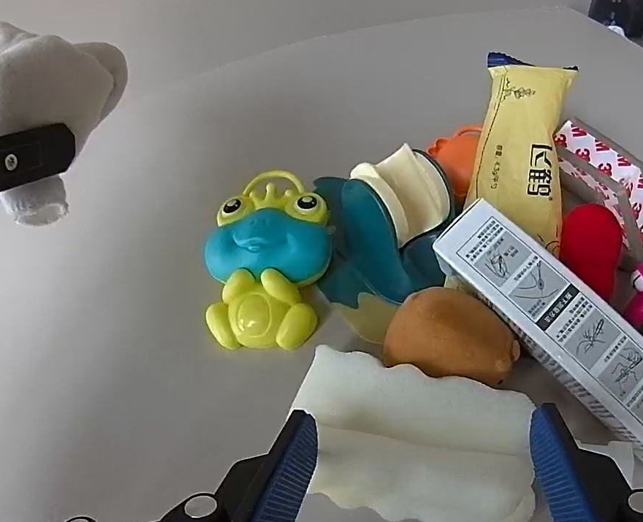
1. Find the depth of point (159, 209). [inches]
9.8 inches
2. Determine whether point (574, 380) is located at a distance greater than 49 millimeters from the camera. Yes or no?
yes
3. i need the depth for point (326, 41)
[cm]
36.6 centimeters
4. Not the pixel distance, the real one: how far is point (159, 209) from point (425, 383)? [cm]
18.5 centimeters
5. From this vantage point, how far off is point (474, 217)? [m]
0.149 meters
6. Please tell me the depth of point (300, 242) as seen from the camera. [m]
0.181 meters
